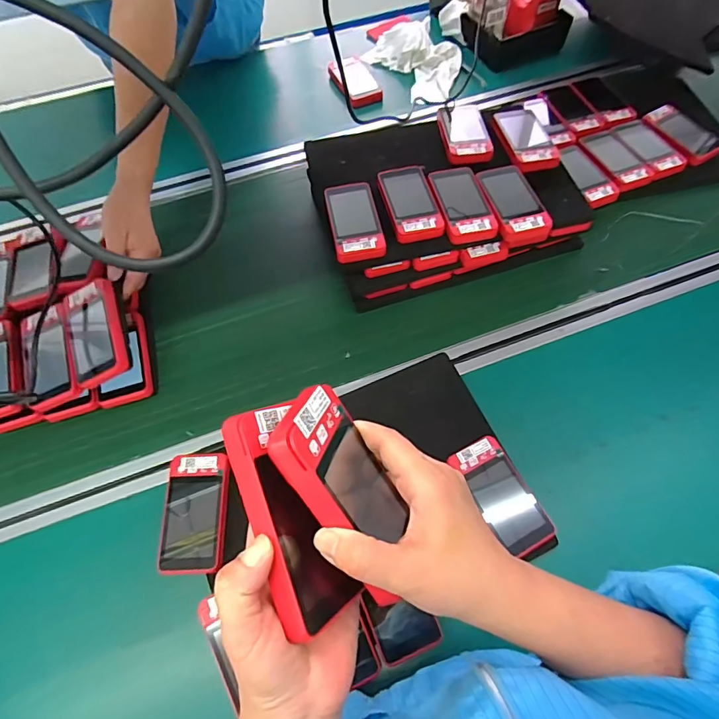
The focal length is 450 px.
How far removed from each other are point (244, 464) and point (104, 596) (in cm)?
104.9

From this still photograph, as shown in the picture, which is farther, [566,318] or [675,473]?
[675,473]

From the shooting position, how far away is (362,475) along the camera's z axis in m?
0.286

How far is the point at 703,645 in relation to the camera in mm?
230

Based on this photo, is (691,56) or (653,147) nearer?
(653,147)

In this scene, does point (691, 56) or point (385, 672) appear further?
point (691, 56)

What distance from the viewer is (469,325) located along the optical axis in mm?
651

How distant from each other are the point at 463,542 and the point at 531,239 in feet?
1.496

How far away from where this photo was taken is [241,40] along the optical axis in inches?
32.20

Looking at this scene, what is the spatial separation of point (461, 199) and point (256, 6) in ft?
1.636

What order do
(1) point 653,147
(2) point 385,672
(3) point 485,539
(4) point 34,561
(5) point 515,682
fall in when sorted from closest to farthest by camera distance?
(5) point 515,682
(3) point 485,539
(2) point 385,672
(1) point 653,147
(4) point 34,561

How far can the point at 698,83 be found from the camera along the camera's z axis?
79.3cm

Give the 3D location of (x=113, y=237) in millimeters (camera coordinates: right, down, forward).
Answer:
(-293, -145, 540)

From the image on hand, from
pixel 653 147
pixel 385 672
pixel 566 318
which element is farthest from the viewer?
pixel 653 147

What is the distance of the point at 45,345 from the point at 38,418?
8.6cm

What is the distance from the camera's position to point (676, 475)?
804 millimetres

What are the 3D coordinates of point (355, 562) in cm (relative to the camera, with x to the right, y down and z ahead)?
(-0.2, 10.0, 22.3)

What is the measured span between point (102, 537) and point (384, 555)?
101.3 centimetres

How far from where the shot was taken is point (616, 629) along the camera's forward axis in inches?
9.68

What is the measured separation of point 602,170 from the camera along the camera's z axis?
67.6 centimetres

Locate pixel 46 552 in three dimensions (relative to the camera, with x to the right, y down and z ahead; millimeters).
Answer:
(-651, 400, 941)

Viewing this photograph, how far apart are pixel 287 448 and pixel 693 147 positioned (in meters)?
0.839

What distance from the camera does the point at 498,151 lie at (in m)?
0.641
